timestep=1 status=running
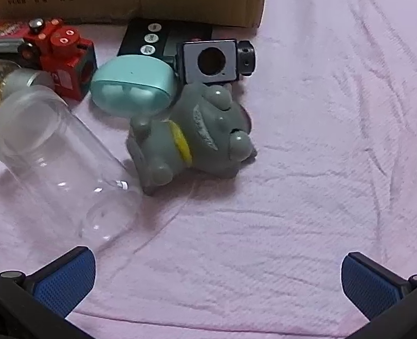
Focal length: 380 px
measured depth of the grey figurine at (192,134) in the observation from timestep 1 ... 20 cm
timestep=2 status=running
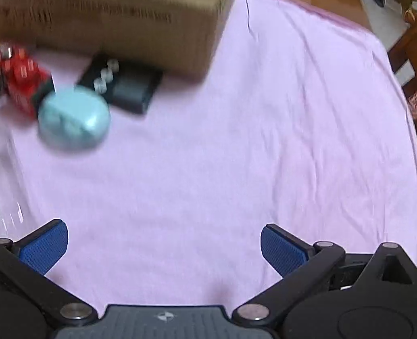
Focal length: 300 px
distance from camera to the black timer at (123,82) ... 24 cm
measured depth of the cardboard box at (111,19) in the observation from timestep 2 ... 22 cm
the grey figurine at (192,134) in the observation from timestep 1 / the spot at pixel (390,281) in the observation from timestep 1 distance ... 13 cm
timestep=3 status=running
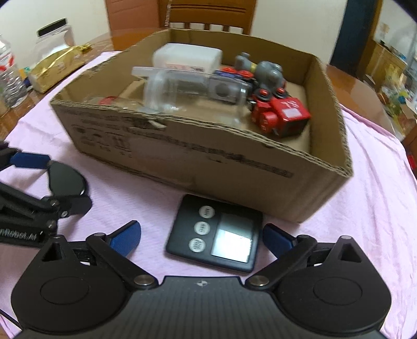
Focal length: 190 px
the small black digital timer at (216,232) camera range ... 14 cm
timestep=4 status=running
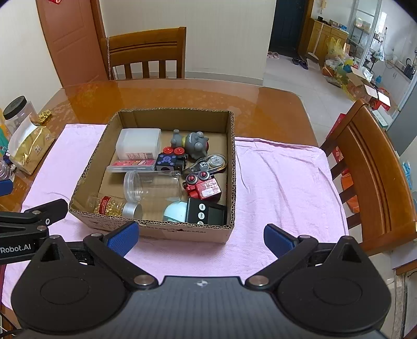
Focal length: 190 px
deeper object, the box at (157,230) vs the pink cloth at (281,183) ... The pink cloth
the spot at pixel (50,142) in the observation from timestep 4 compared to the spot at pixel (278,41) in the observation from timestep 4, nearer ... The spot at pixel (50,142) in the observation from timestep 4
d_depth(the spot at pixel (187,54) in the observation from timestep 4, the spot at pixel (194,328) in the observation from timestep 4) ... 172 cm
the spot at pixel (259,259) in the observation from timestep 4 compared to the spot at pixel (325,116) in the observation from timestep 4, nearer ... The spot at pixel (259,259) in the observation from timestep 4
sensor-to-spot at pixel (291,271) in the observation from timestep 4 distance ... 6 cm
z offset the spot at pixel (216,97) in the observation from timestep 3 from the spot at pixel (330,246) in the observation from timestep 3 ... 12 cm
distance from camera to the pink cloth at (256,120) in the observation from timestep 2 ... 26 cm
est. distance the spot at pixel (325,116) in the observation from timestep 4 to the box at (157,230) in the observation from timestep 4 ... 219 cm
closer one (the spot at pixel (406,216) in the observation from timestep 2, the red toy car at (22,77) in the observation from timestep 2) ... The red toy car at (22,77) in the observation from timestep 2
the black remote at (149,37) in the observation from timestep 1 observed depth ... 28 cm
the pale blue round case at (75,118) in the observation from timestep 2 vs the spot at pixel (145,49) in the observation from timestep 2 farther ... The spot at pixel (145,49) in the observation from timestep 2
